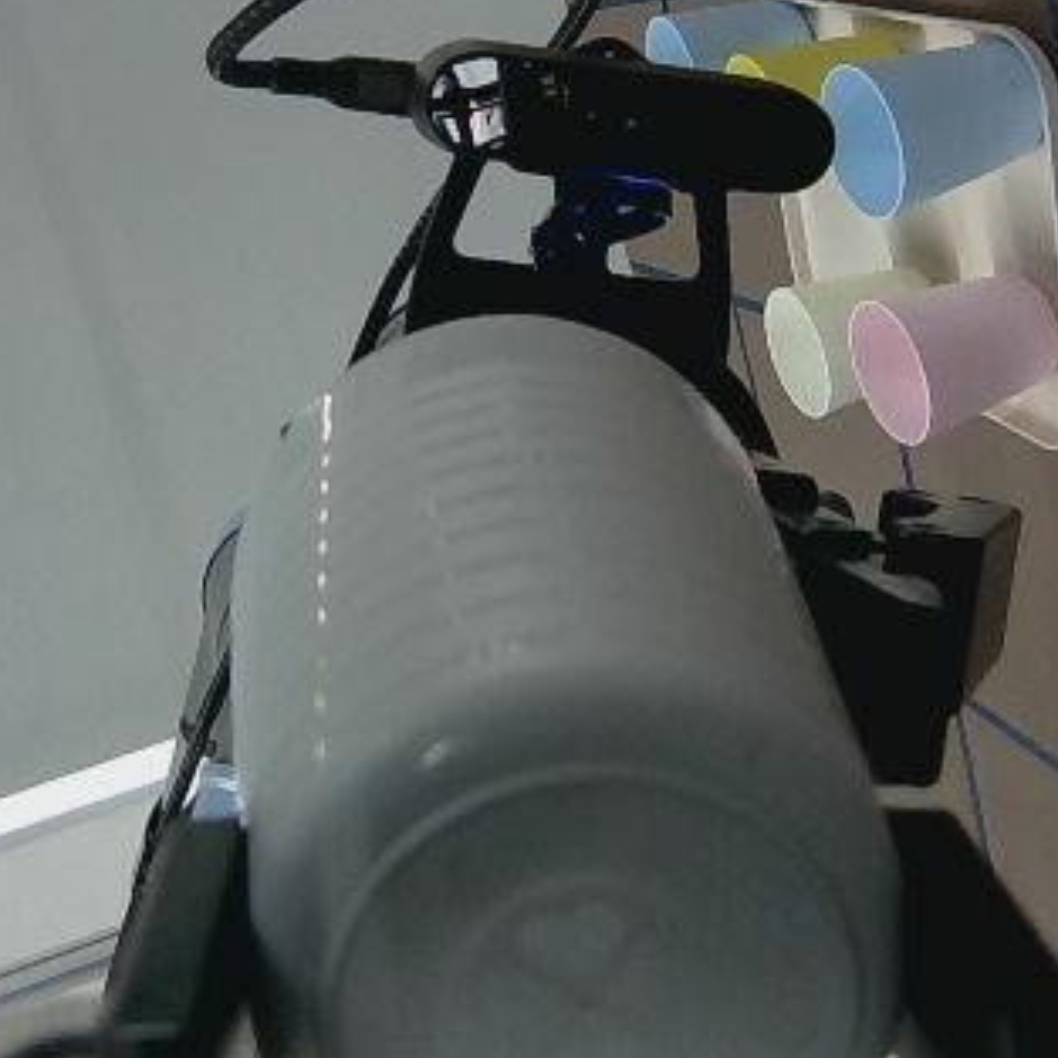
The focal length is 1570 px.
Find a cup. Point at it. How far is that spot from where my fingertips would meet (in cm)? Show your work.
Where the fingertips would meet: at (561, 894), depth ≈ 16.0 cm
Cup: at (948, 353), depth ≈ 76.0 cm
Forward = object depth - fingertip depth = 76.0 - 16.0 = 60.0 cm
Right of the fingertips ≈ 23.1 cm
Down from the fingertips ≈ -4.6 cm
Total distance = sqrt(forward^2 + right^2 + down^2) = sqrt(60.0^2 + 23.1^2 + (-4.6)^2) = 64.5 cm
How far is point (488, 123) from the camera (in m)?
0.319
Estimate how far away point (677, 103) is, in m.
0.323
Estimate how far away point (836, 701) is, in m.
0.147
